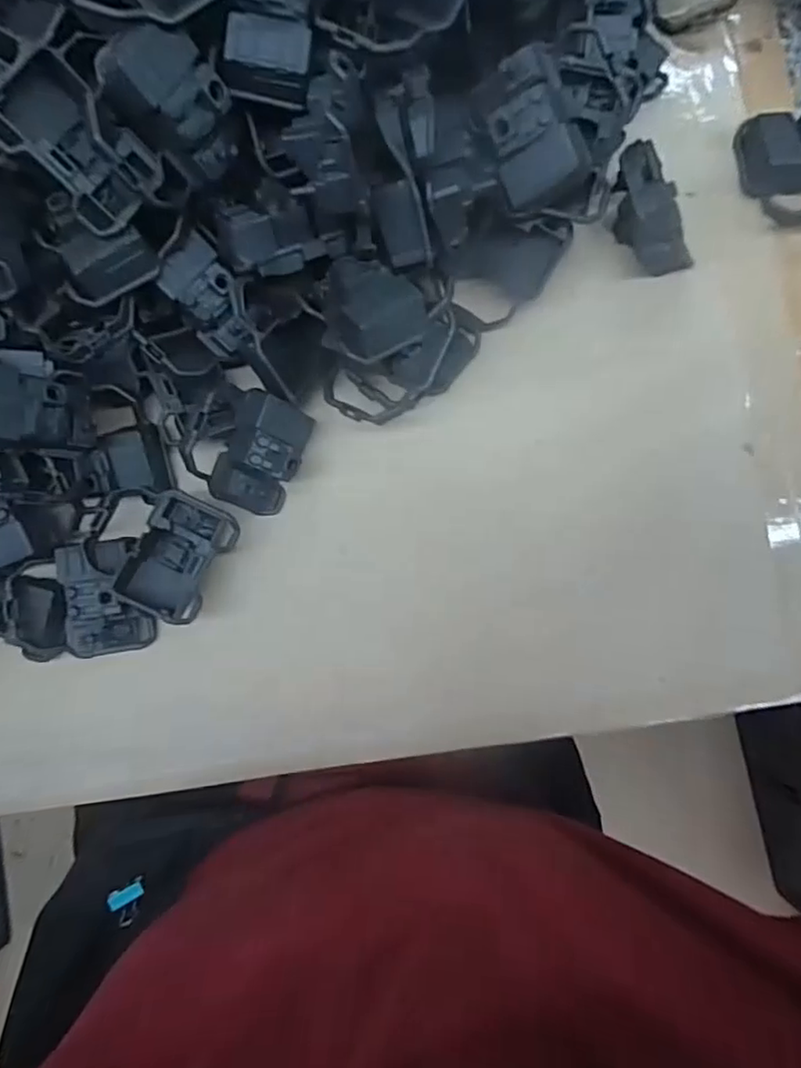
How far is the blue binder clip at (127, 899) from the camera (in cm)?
36.8
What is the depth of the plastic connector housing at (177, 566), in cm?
36.4
